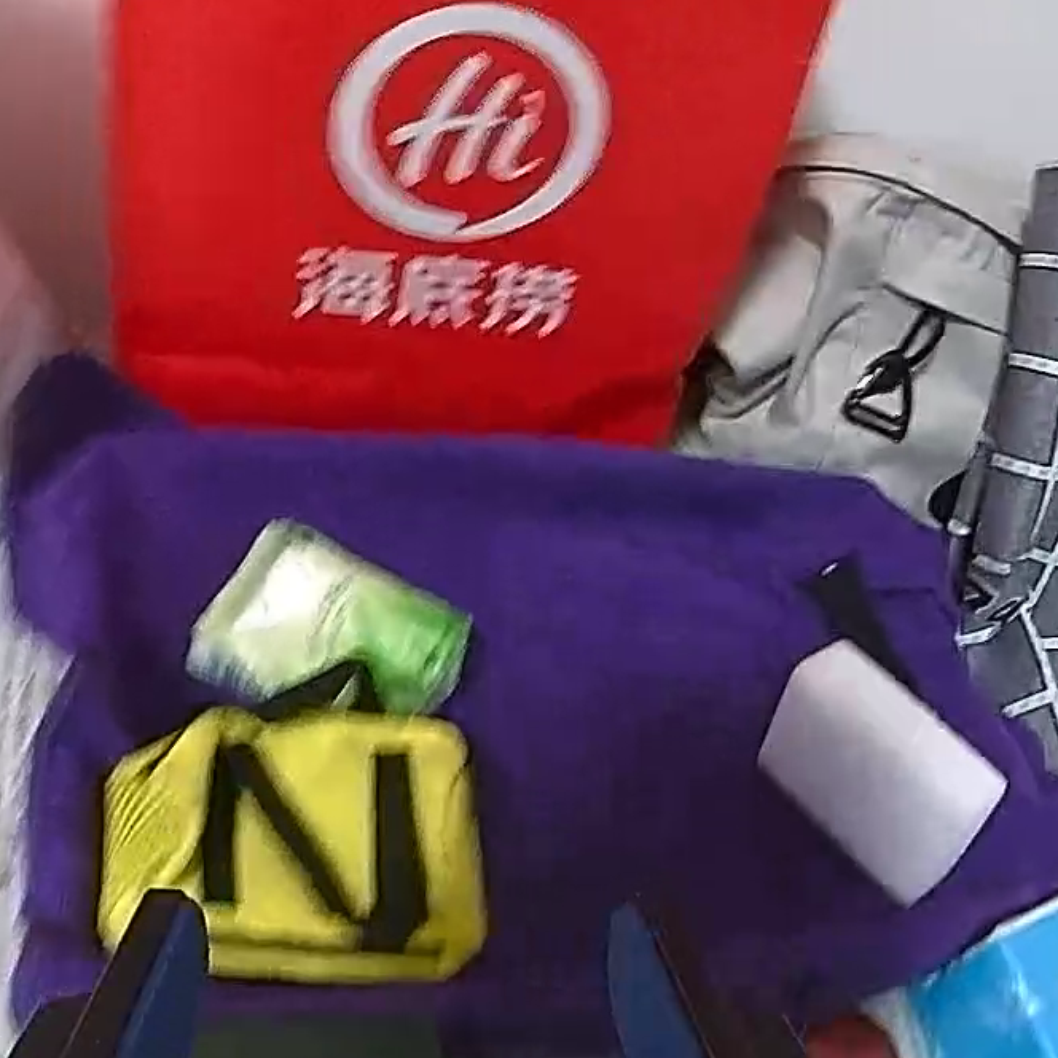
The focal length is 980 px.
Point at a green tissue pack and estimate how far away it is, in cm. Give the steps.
Location: (329, 626)
Edge pixels: (224, 587), (441, 704)
Apparent size = √((441 − 224)² + (704 − 587)²) = 247 px
Actual size ≈ 7.9 cm
Depth = focal length × actual size ÷ apparent size = 980 × 7.9 ÷ 247 = 31.3 cm
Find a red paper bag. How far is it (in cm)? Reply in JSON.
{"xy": [458, 134], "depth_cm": 27.7}
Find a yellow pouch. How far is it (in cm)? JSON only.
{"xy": [290, 842], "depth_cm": 26.8}
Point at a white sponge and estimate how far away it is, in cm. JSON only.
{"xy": [877, 786], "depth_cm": 29.2}
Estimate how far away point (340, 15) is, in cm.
23.9
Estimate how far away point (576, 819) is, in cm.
31.4
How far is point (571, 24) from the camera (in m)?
0.247
